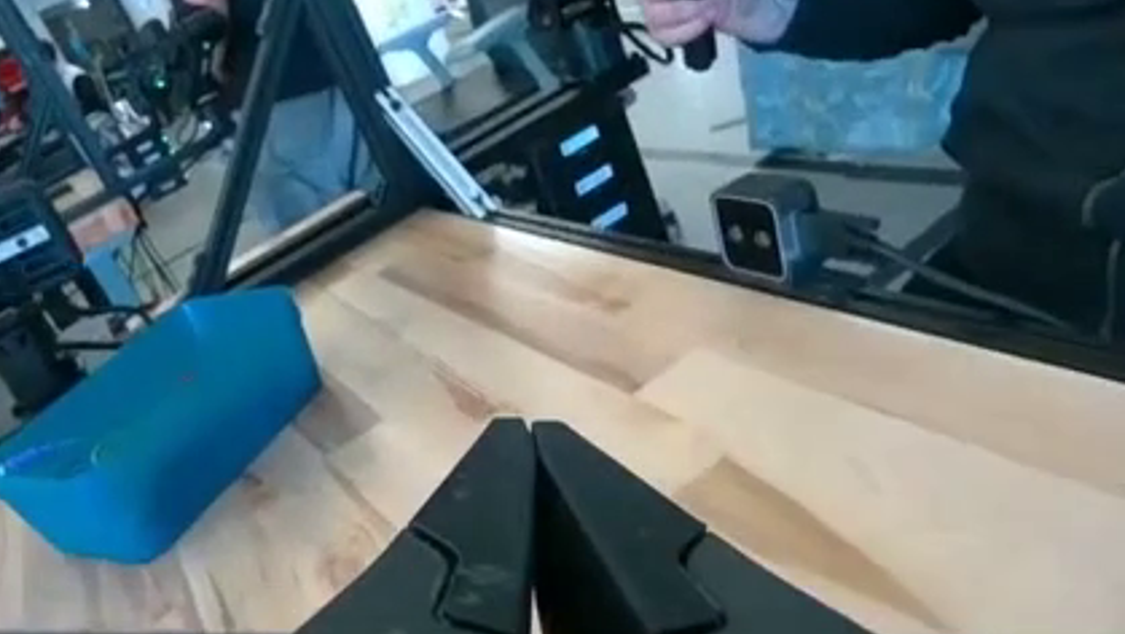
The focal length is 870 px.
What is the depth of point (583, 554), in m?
0.079
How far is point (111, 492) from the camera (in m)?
0.460
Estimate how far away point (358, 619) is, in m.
0.061
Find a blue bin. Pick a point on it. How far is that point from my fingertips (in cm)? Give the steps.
Where the fingertips would meet: pixel (538, 476), depth: about 11.0 cm
Blue bin: pixel (165, 417), depth: about 50.1 cm
Ahead = object depth - fingertip depth = 50.1 - 11.0 = 39.1 cm
Right of the fingertips: about -17.8 cm
Down from the fingertips: about 3.5 cm
Distance = sqrt(ahead^2 + right^2 + down^2) = sqrt(39.1^2 + (-17.8)^2 + 3.5^2) = 43.1 cm
